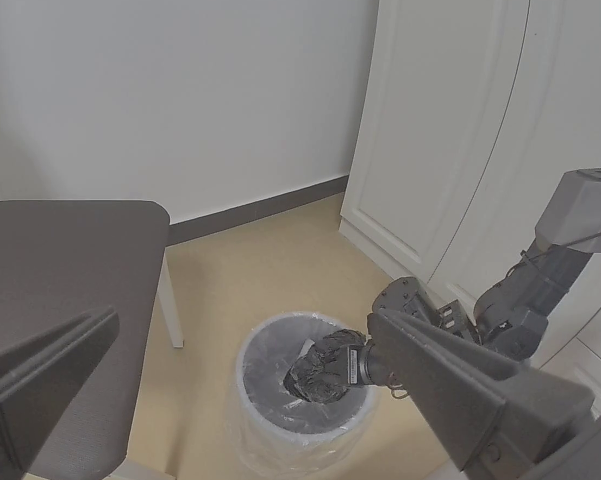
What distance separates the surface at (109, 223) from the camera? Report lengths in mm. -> 350
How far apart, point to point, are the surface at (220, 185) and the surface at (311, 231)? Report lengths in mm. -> 401
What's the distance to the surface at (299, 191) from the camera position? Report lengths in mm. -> 1160
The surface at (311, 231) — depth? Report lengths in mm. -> 1115
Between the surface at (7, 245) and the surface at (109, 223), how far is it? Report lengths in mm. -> 161
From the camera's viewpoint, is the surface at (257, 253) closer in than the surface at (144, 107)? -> no
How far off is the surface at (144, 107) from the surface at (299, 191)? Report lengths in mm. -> 705
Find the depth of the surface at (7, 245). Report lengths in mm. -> 267
